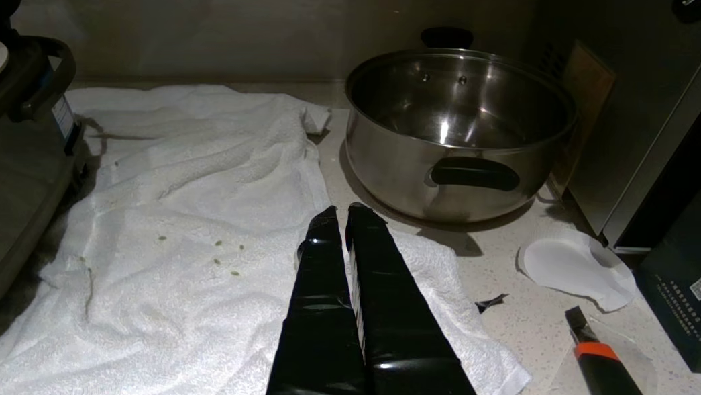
Input: To end up at the pan at (460, 129), should the towel at (186, 265) be nudged left or right?
Output: Right.
Input: width of the pan at (460, 129) more than 93 mm?
Output: Yes.
Input: Tell me whether the pan at (460, 129) needs to go down or up in the image to reach the towel at (186, 265).
Output: Down.
